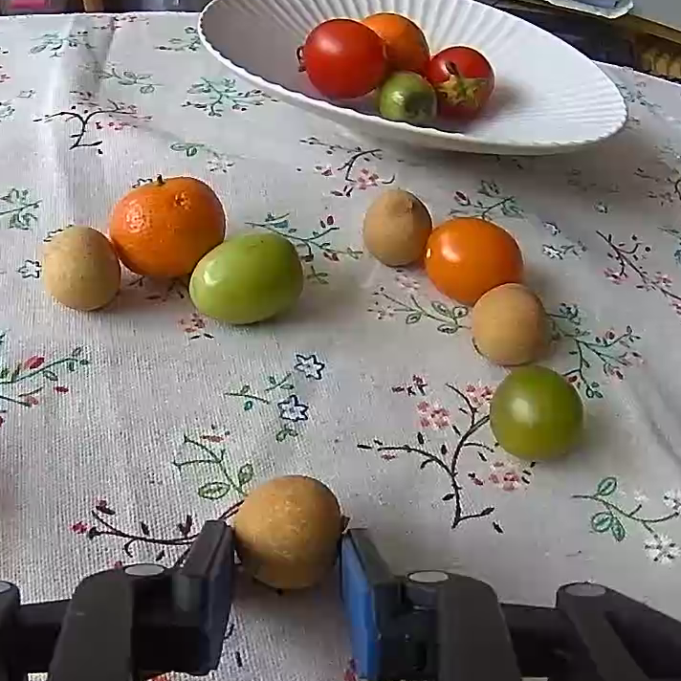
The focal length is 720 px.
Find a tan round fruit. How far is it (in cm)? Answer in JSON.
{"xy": [287, 524], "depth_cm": 14.8}
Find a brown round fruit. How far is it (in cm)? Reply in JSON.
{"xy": [399, 226], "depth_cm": 24.4}
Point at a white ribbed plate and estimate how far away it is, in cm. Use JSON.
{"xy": [553, 100], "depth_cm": 32.6}
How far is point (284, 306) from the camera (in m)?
0.222
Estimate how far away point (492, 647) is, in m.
0.082
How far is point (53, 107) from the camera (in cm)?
30.1
